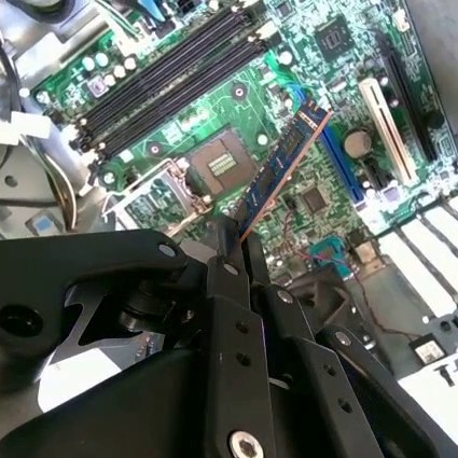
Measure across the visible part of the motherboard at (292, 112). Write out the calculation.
Actual size ≈ 25.1 cm
Opposite edges: (109, 191), (424, 56)
Size in the image = √((424 - 109)² + (191 - 56)²) = 343 px
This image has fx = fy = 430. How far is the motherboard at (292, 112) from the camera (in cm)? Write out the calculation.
Depth = focal length × actual size / size in the image = 430 × 25.1 / 343 = 31.5 cm
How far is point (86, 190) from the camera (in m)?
0.335
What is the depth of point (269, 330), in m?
0.111
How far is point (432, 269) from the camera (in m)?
0.305
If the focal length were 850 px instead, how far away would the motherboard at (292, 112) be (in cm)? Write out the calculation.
Depth = focal length × actual size / size in the image = 850 × 25.1 / 343 = 62.2 cm
